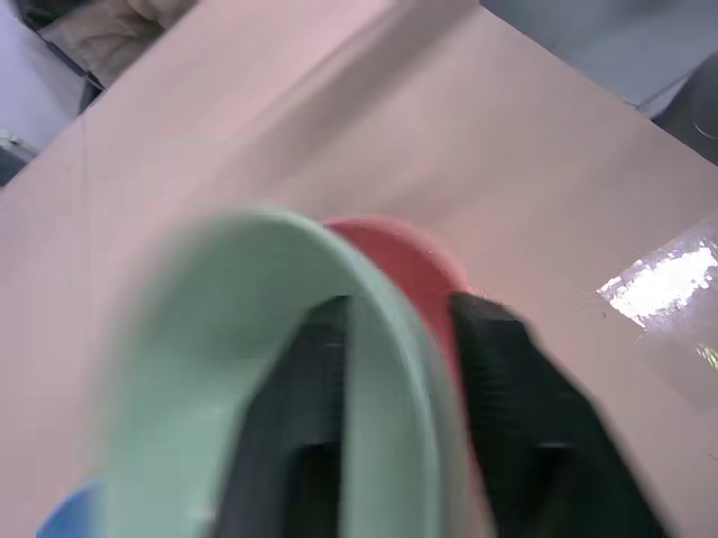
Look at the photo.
Find the distance between point 461,179 and the camera.
A) 12.2 cm B) 53.0 cm C) 25.4 cm D) 5.8 cm

C

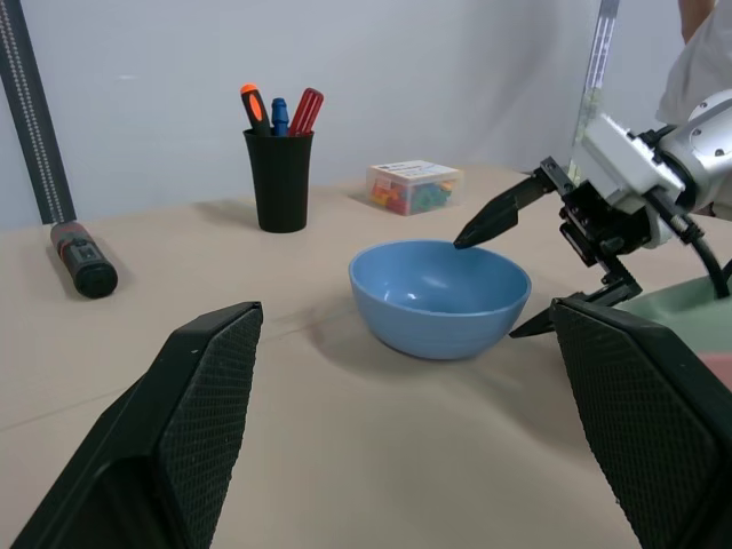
Find the distance between the blue bowl at pixel 438,301 and the camera.
A) 22.3 cm B) 69.1 cm C) 39.2 cm

C

